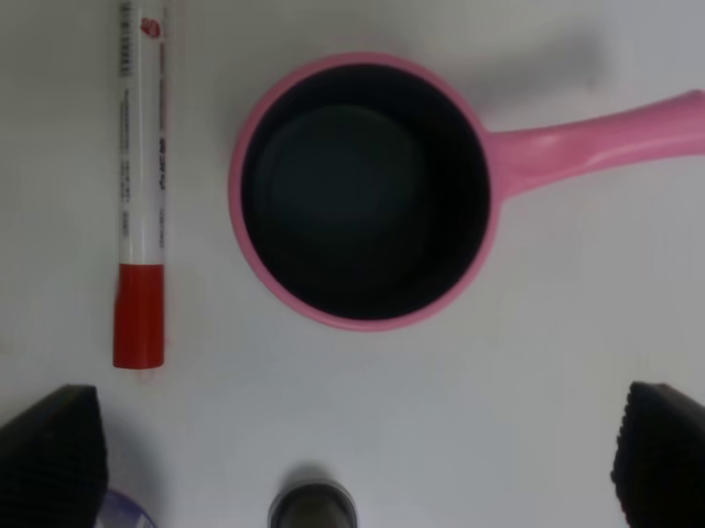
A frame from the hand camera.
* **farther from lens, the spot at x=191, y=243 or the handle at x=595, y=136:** spot at x=191, y=243
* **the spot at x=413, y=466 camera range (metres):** 0.270
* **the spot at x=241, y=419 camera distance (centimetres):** 25.7
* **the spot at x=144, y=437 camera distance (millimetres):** 252
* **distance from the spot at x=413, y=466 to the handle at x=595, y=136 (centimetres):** 14.5
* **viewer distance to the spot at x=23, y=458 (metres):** 0.089
